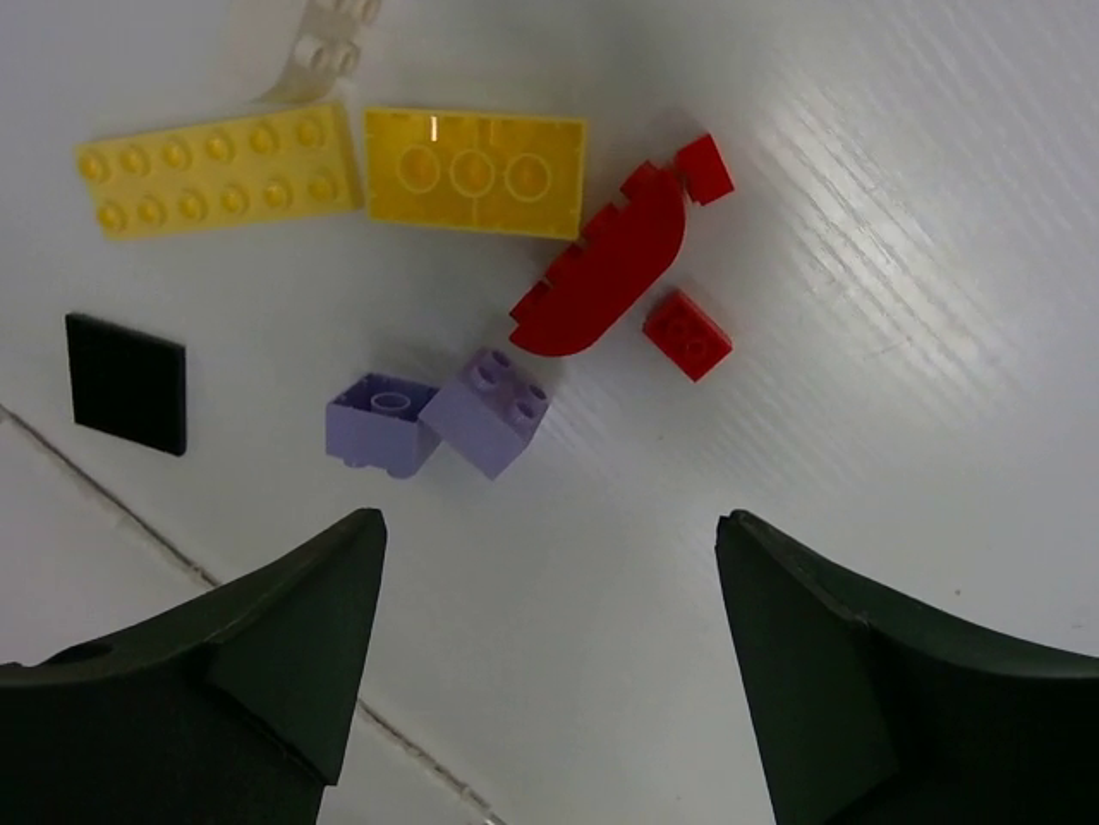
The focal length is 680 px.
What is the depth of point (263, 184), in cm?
21.1
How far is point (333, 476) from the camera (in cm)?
26.3
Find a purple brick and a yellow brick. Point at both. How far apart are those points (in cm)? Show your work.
Purple brick: pixel (486, 411), depth ≈ 20.5 cm
Yellow brick: pixel (455, 171), depth ≈ 18.9 cm
Offset across the image ≈ 6.8 cm
Depth offset = 20.5 - 18.9 = 1.6 cm
Distance = √(offset across the image² + depth offset²) = √(6.8² + 1.6²) = 7.0 cm
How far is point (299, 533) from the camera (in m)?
0.278
